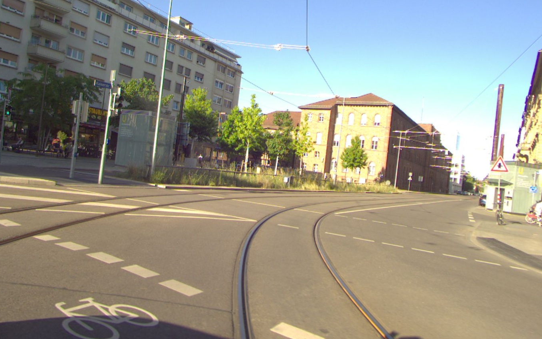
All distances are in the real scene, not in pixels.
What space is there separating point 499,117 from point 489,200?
8619 millimetres

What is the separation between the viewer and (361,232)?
1178cm

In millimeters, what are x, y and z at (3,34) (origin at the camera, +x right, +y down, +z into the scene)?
(-27581, -13411, 38474)

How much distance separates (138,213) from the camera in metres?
9.97

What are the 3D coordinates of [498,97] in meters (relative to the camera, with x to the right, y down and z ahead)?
(24.60, -7.55, 44.35)

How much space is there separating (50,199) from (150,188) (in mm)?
6925

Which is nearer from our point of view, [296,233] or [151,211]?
[296,233]

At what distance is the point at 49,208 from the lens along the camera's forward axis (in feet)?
29.4

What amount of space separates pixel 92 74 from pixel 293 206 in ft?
132

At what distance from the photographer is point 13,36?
3932cm

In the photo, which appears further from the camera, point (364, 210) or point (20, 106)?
point (20, 106)

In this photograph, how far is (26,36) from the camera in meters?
40.4

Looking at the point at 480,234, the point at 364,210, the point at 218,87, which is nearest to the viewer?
the point at 480,234

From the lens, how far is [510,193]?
35989 mm

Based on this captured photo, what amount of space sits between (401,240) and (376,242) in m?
1.43

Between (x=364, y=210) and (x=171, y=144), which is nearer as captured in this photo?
(x=364, y=210)

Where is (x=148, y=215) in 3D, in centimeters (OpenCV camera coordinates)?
(-311, 111, 977)

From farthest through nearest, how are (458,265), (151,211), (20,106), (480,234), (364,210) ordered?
(20,106)
(364,210)
(480,234)
(151,211)
(458,265)

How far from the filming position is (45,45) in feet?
148

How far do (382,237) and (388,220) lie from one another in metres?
5.90

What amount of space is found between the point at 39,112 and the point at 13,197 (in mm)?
23923

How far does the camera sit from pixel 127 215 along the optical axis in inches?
368

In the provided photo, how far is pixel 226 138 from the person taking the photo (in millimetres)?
50370
